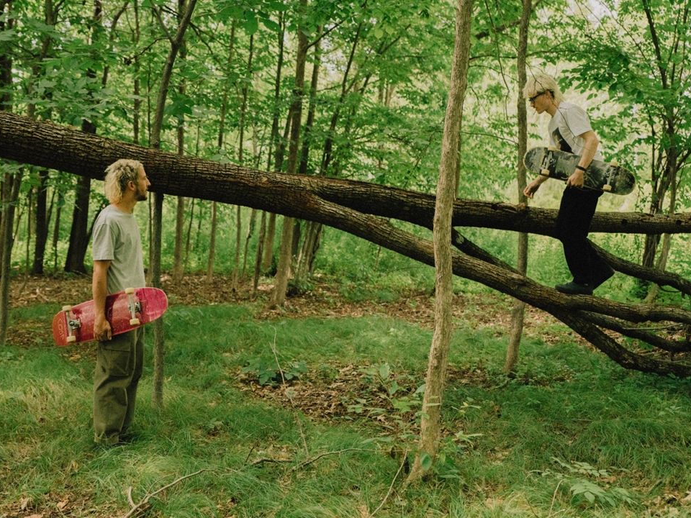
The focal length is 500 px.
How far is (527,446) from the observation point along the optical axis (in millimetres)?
4000

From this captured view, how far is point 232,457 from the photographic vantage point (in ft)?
11.7

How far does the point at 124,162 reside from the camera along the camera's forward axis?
3625 millimetres

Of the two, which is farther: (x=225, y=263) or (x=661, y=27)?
(x=225, y=263)

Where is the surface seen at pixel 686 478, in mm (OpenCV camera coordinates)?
(2339, 1510, 3449)

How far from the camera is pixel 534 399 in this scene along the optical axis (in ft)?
15.9

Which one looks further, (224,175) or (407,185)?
(407,185)

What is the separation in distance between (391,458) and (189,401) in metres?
2.02

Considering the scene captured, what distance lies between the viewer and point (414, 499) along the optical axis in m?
3.13

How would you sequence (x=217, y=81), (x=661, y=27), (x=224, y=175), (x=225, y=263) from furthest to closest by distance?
(x=225, y=263), (x=217, y=81), (x=661, y=27), (x=224, y=175)

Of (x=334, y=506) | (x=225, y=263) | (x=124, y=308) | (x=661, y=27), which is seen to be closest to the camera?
(x=334, y=506)

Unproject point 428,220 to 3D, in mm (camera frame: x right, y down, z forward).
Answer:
(831, -386, 4993)

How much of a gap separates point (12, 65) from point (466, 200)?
6.28 metres

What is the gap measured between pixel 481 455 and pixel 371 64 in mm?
7592

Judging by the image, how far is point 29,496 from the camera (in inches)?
120

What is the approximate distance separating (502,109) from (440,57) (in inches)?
570

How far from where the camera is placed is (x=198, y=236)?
1340cm

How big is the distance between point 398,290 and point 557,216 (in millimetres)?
7508

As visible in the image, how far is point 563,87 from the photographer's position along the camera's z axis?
677 cm

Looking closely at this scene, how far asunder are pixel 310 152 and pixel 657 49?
22.2 feet

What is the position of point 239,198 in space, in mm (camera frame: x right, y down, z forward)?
(-961, -550, 4478)

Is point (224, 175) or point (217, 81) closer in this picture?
point (224, 175)

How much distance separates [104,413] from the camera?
3590 millimetres
